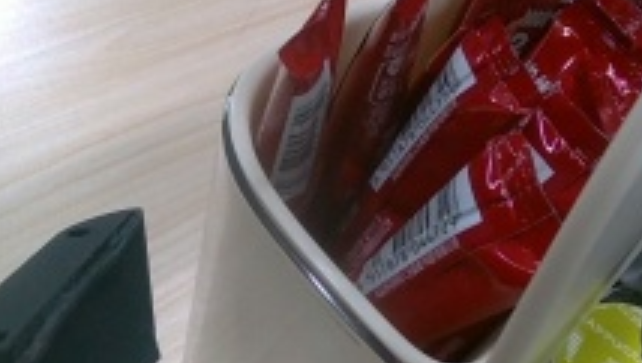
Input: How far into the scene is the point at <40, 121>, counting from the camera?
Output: Close to 28.2 centimetres.
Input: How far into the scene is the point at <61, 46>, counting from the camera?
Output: Close to 31.6 centimetres.
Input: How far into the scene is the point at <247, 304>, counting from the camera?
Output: Close to 12.8 centimetres.
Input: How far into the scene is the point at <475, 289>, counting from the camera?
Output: Close to 10.8 centimetres.
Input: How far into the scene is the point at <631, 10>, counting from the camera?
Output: Close to 16.4 centimetres.
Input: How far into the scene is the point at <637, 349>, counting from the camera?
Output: Close to 13.4 centimetres.
